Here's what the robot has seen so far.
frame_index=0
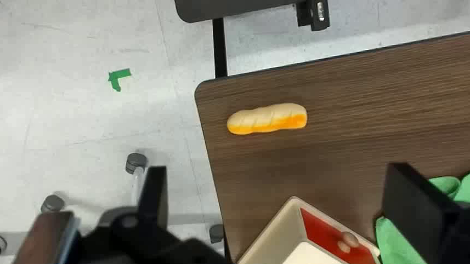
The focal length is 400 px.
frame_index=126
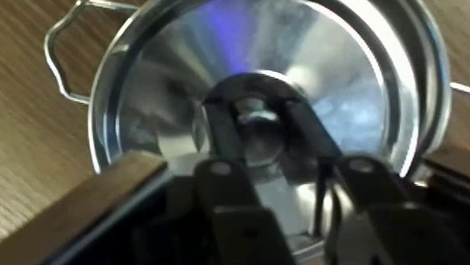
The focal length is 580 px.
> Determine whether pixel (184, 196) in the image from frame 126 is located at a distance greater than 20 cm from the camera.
No
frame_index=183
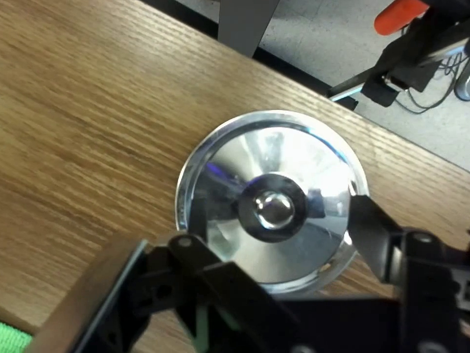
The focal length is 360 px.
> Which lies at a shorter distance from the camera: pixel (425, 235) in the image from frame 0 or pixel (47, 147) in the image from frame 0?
Pixel (425, 235) in the image from frame 0
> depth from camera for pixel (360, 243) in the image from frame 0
57.1 cm
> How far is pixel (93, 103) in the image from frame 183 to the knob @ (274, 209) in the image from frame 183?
10.4 cm
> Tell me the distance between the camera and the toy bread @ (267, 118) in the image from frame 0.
51.6 cm
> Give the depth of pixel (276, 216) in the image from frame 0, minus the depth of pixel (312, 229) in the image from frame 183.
40.5 cm
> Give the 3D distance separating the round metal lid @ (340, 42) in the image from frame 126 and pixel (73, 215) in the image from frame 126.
10.3 cm
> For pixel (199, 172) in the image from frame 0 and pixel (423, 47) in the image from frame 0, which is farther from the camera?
Pixel (199, 172) in the image from frame 0
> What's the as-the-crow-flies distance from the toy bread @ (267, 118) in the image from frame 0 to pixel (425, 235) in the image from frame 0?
38.1 cm
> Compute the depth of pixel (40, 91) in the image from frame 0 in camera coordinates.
128.4 cm
